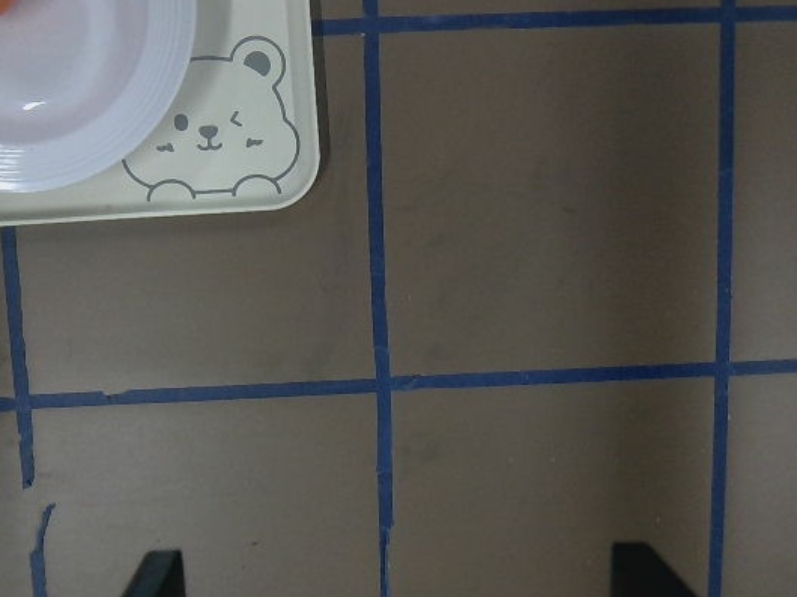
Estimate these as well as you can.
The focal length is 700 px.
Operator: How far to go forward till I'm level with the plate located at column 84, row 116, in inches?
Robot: 11.8 inches forward.
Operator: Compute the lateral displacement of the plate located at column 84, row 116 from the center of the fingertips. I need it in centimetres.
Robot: 17.7 centimetres to the left, more or less.
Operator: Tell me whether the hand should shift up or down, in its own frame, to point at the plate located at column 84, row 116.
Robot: Go up.
